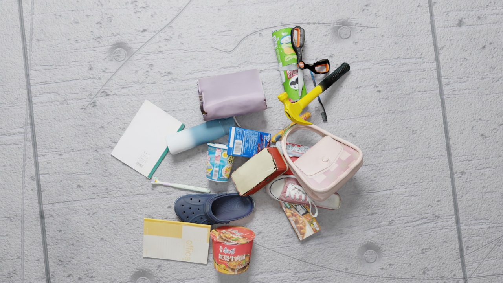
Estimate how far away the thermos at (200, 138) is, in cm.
113.1
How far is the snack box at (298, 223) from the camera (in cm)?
115.7
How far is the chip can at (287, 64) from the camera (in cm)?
114.5
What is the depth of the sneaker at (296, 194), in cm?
110.1
